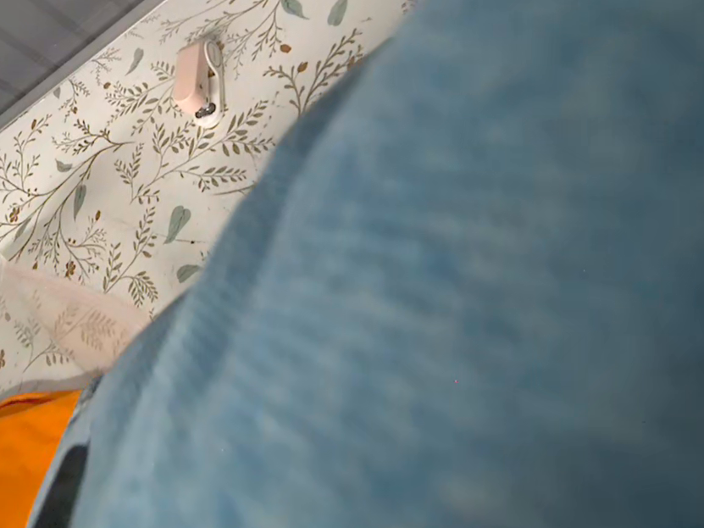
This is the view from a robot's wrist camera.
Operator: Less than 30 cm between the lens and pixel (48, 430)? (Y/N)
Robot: N.
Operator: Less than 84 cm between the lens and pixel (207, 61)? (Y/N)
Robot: Y.
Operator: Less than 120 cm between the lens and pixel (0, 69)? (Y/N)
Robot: Y.
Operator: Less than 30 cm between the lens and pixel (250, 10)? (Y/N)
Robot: N.
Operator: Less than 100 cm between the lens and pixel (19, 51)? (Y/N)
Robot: Y.
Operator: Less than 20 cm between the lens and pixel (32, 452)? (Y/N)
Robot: N.
